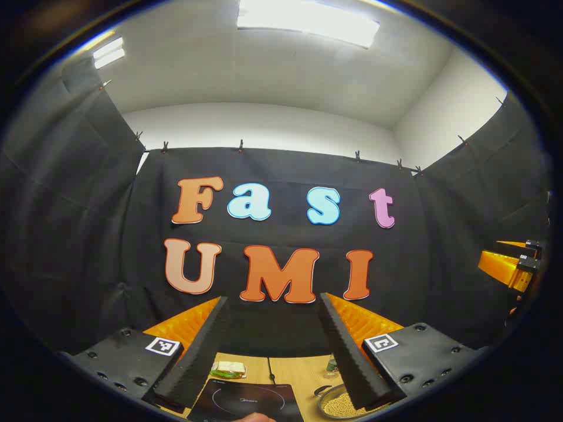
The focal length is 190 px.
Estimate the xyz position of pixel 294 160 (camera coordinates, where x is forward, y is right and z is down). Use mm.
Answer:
(1159, 84, -364)

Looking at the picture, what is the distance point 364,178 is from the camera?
111.4 cm

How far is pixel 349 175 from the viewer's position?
112.3 cm

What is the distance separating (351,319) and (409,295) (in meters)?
1.059

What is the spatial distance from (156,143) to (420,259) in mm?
2970

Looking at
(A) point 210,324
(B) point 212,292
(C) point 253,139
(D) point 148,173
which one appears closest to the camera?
(A) point 210,324

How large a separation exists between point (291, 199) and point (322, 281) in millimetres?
508

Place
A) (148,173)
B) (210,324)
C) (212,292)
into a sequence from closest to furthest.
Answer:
1. (210,324)
2. (212,292)
3. (148,173)

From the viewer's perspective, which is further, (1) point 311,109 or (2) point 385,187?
(1) point 311,109

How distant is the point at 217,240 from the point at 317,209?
1.799ft

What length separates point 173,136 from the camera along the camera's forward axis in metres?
1.948

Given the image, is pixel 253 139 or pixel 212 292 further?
pixel 253 139

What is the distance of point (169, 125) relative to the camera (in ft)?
6.525

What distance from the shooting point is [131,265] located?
733 millimetres

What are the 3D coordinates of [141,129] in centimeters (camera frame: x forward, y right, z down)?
(192.5, -201.7, -139.1)

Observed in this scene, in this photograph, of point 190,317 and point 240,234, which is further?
point 240,234

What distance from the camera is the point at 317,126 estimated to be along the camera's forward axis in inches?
88.90

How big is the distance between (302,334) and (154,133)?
2.919 metres

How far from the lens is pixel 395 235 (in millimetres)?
936

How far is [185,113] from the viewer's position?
206.4 cm

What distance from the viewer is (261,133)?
7.050 ft

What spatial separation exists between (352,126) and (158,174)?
2500mm

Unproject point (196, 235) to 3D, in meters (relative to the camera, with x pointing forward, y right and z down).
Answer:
(0.886, -0.434, 0.145)
